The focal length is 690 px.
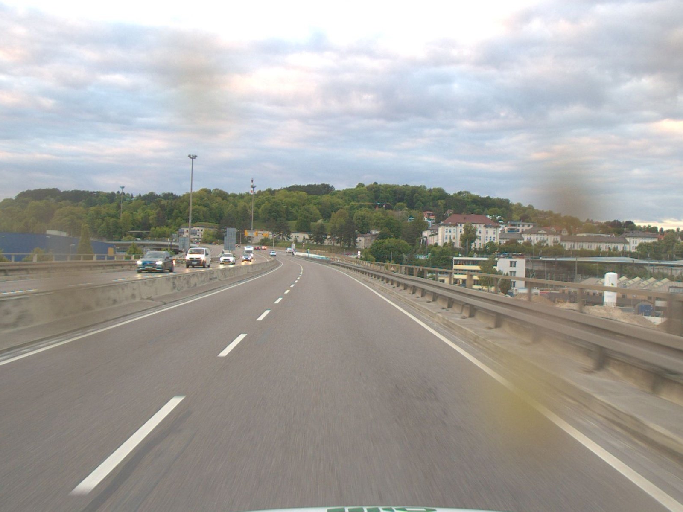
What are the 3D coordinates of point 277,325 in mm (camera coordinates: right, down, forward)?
(-1370, 1427, 14859)

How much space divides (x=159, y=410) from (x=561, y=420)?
3852 millimetres

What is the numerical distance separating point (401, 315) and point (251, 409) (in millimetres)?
11069

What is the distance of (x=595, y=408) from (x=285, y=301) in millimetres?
16096

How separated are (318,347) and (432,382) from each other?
332 cm

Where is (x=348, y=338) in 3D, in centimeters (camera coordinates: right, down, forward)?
(14, 145, 1274)

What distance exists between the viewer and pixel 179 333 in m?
13.3

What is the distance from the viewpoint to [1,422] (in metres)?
6.21

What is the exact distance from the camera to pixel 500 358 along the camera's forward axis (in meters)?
10.4

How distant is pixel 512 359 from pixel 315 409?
4156 millimetres

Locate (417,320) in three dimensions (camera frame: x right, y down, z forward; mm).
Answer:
(1808, 1464, 16392)

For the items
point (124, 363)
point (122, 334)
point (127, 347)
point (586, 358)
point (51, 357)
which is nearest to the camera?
point (586, 358)

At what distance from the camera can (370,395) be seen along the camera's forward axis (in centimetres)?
759

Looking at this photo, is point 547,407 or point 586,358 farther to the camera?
point 586,358

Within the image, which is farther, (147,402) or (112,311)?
(112,311)

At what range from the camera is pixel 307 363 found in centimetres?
974

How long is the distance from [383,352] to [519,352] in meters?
2.23

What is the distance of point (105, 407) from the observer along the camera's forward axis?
685 centimetres

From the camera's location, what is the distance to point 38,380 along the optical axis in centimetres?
826

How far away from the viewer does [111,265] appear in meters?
49.7

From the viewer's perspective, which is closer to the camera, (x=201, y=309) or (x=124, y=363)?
(x=124, y=363)

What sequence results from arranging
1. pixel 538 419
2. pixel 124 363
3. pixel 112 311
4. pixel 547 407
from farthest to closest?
pixel 112 311 > pixel 124 363 > pixel 547 407 > pixel 538 419

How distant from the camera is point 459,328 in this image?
13770 mm
